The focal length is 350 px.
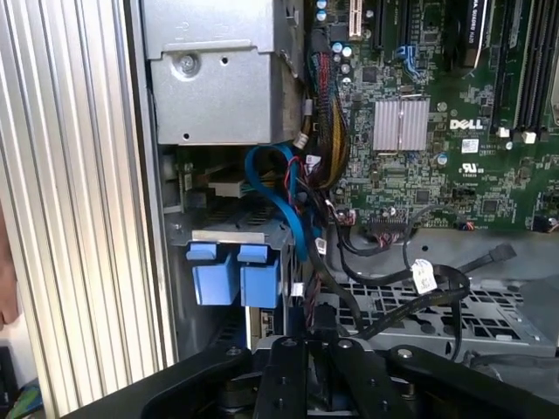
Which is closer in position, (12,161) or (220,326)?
(220,326)

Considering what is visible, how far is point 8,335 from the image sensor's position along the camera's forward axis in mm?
593

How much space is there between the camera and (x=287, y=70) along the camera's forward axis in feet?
0.683

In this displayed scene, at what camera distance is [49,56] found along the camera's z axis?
355 millimetres

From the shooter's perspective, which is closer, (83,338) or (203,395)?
(203,395)

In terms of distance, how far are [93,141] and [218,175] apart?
0.199 metres

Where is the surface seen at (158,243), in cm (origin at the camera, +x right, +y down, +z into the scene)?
(-6.9, 1.7, 19.5)

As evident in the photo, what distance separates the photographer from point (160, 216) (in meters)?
0.194

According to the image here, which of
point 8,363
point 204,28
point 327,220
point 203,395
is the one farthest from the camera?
point 8,363

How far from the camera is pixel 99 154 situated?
37.5 centimetres

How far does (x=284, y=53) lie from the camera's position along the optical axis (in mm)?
182

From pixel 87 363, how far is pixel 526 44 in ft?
1.866

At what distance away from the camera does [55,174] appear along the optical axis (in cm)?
38.5

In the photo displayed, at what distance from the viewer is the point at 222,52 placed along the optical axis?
16.8cm

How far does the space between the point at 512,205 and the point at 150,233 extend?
295 millimetres

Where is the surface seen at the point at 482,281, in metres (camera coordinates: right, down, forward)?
(0.194, 0.065, 0.328)

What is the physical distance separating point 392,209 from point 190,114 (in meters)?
0.207

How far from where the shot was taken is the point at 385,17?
0.271 metres

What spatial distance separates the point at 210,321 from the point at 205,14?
221mm

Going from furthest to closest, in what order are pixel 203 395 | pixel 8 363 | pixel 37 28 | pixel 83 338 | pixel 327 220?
1. pixel 8 363
2. pixel 83 338
3. pixel 37 28
4. pixel 327 220
5. pixel 203 395

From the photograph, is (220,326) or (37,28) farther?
(37,28)

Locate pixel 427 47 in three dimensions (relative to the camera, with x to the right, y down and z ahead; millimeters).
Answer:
(119, -135, 278)

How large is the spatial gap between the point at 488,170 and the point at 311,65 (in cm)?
18.1
